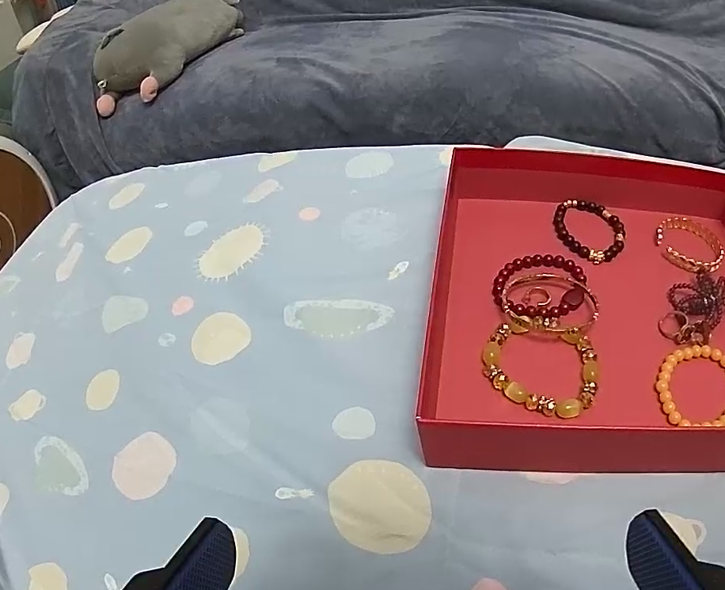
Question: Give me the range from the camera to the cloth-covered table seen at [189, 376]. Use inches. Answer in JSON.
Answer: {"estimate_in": 12.2}

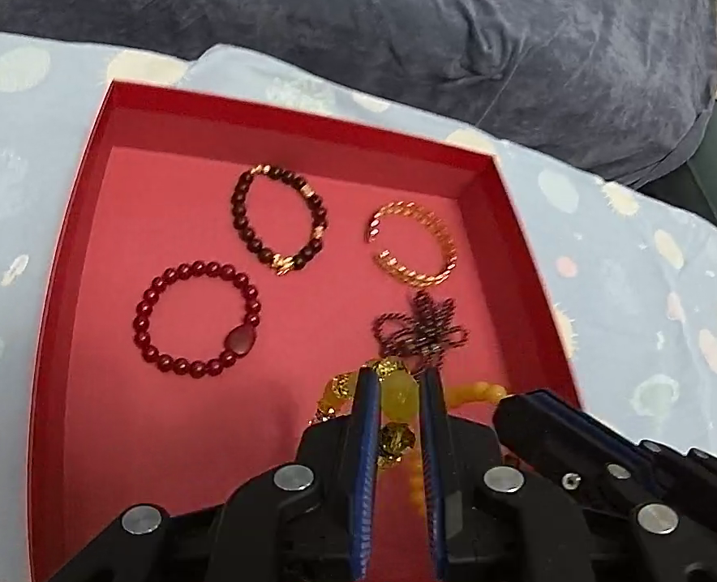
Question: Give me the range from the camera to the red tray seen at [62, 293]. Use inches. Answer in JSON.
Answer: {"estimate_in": 7.1}

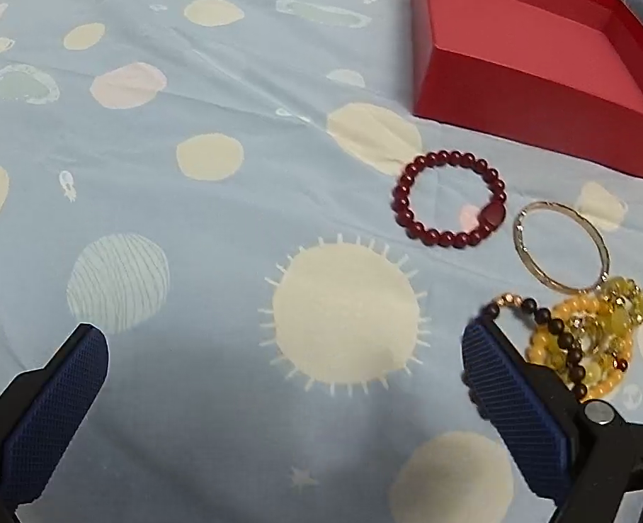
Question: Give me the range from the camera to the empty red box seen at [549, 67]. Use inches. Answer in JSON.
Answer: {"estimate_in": 11.7}

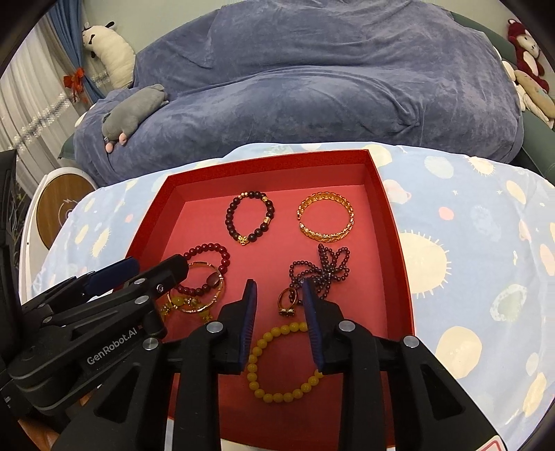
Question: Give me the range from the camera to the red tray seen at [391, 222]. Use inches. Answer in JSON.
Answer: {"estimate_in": 5.5}

